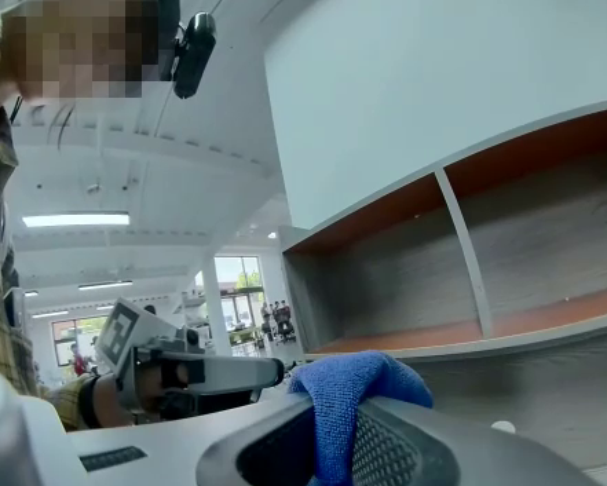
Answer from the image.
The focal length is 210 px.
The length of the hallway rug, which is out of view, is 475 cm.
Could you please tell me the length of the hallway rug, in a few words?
475 cm

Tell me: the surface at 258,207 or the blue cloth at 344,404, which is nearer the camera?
The blue cloth at 344,404.

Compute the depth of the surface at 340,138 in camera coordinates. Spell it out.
Twenty inches.

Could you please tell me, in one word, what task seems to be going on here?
Cleaning

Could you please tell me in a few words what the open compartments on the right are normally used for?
Storing or displaying things

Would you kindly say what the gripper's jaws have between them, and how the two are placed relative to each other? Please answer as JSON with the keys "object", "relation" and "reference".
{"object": "blue cloth", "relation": "between", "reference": "gripper jaws"}

